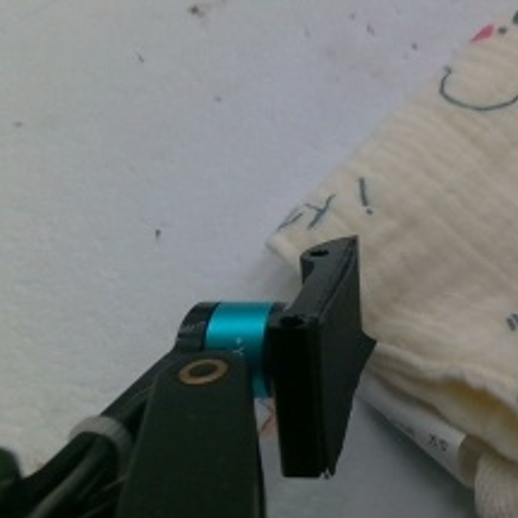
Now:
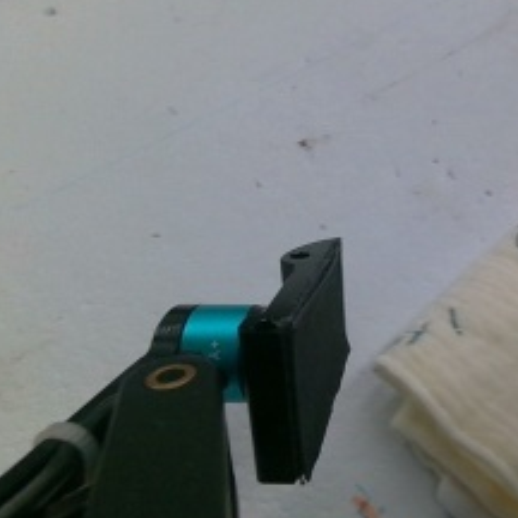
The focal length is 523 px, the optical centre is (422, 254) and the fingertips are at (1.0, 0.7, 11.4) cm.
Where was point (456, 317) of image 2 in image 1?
[366, 190]
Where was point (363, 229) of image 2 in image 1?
[266, 96]
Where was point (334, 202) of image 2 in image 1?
[232, 71]
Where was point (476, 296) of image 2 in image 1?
[391, 162]
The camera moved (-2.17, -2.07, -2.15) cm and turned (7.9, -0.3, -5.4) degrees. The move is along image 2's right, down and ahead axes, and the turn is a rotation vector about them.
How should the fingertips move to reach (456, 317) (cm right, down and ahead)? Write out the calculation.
Same point in image 1: (366, 190)
Lens distortion: small
Corrected for the turn = (366, 190) rotated by (-7.9, 0.3, 5.4) degrees = (372, 258)
Shift in x = 372 - 456 = -84 px
Pixels from centre = 372 - 422 = -50 px
Depth = (focal length * move right - pixels from centre * move ahead) / shift = (523 * (-2.17) - (-50) * (-2.15)) / (-84) = (-1134.91 - 107.5) / (-84) = -1242.41 / (-84) = 14.8 cm
Right of the camera = (x - centre x) * depth / focal length = (456 - 422) * 14.8 / 523 = 1.0 cm
Down from the camera = (y - centre y) * depth / focal length = (317 - 254) * 14.8 / 523 = 1.8 cm
From the fingertips = (right, down, depth) - fingertips = (1.0, 1.8, 14.8) - (1.0, 0.7, 11.4) = (0.0, 1.1, 3.4) cm
Between the fingers? no
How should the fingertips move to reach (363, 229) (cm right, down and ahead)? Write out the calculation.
Same point in image 1: (266, 96)
Lens distortion: small
Corrected for the turn = (266, 96) rotated by (-7.9, 0.3, 5.4) degrees = (286, 159)
Shift in x = 286 - 363 = -77 px
Pixels from centre = 286 - 422 = -136 px
Depth = (focal length * move right - pixels from centre * move ahead) / shift = (523 * (-2.17) - (-136) * (-2.15)) / (-77) = (-1134.91 - 292.4) / (-77) = -1427.31 / (-77) = 18.5 cm
Right of the camera = (x - centre x) * depth / focal length = (363 - 422) * 18.5 / 523 = -2.1 cm
Down from the camera = (y - centre y) * depth / focal length = (229 - 254) * 18.5 / 523 = -0.9 cm
From the fingertips = (right, down, depth) - fingertips = (-2.1, -0.9, 18.5) - (1.0, 0.7, 11.4) = (-3.1, -1.6, 7.1) cm
Between the fingers? no
